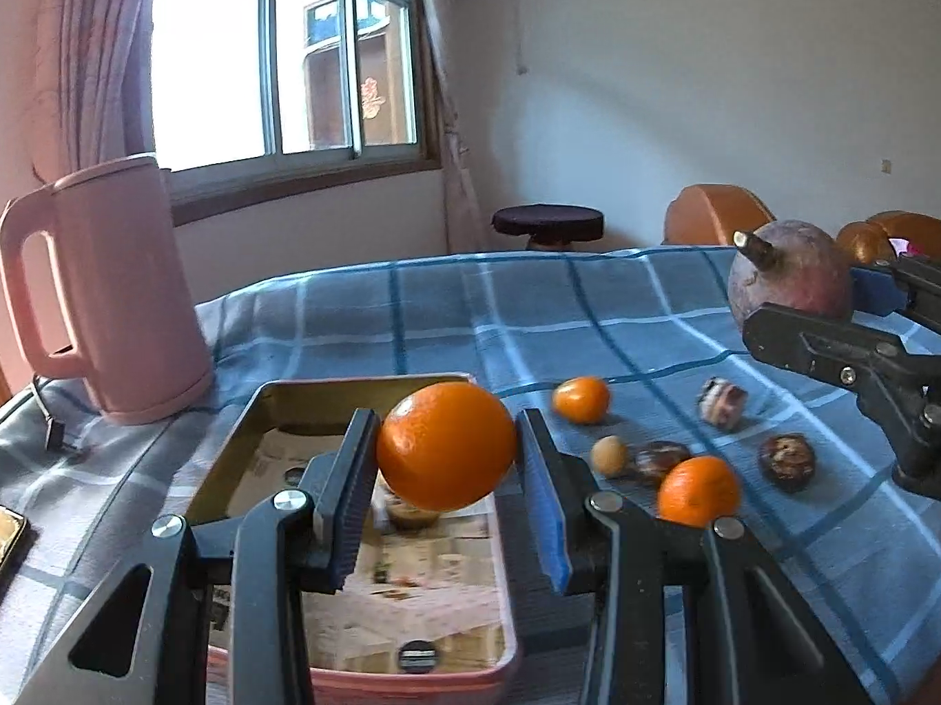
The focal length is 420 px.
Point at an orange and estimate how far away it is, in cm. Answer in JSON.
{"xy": [448, 437], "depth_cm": 10.1}
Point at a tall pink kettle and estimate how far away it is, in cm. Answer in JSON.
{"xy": [138, 350], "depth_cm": 29.5}
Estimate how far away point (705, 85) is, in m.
1.86
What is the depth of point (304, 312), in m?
0.44
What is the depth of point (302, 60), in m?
1.47
